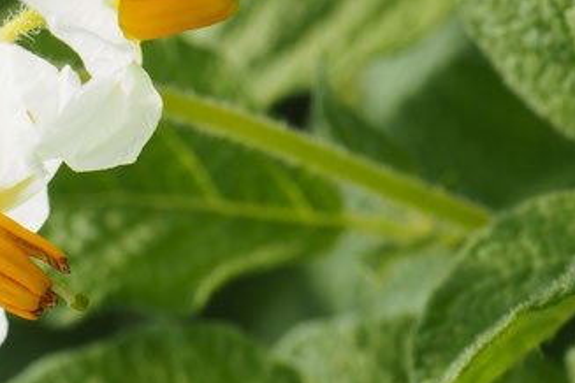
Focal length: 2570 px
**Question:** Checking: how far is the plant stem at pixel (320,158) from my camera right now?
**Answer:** The camera is 180 millimeters from the plant stem at pixel (320,158).

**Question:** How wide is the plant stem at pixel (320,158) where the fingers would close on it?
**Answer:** 2 millimeters, roughly.

